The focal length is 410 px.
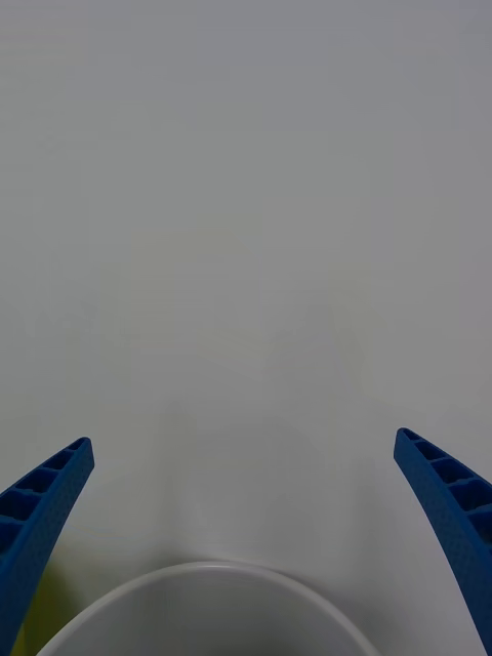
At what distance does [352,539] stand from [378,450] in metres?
0.06

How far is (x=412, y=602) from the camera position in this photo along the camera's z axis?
0.25 m

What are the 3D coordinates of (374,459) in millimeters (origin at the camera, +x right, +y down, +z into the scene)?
(77, 75, 233)

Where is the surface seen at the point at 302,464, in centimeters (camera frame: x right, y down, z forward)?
(3.7, 8.0, 24.1)

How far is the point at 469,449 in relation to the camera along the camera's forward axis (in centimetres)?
22.1

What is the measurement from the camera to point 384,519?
23.6cm

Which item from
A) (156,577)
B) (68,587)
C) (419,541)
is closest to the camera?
(419,541)

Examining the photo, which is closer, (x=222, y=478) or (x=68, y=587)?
(x=222, y=478)

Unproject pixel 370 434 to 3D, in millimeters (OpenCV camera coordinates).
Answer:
(74, 59, 231)

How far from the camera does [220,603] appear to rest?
25.8 cm

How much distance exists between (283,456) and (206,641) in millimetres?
141

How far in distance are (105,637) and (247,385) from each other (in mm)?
171

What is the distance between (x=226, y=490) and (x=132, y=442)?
0.07m

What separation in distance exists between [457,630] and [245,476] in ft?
0.53

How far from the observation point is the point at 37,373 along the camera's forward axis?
0.26 m

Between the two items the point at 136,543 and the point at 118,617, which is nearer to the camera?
the point at 118,617

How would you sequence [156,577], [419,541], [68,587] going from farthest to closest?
[68,587] > [156,577] > [419,541]

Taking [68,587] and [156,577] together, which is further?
[68,587]

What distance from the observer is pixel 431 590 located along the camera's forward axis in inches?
9.44

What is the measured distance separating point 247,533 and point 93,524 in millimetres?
112

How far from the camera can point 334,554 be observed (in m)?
0.25

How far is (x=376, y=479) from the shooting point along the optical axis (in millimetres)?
235

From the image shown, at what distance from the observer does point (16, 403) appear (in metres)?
0.27
